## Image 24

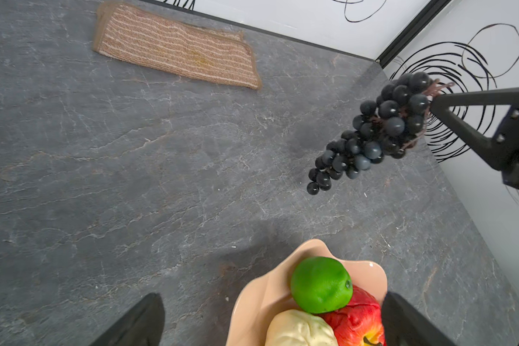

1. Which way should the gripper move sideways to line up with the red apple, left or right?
right
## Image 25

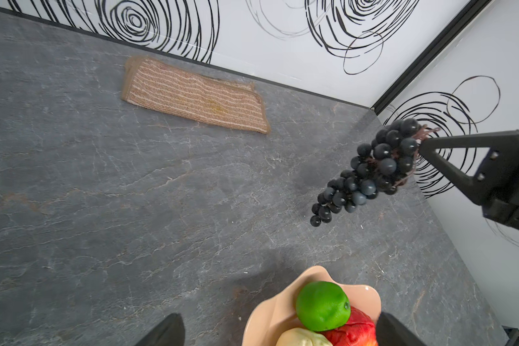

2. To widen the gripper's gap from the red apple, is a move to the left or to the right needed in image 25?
left
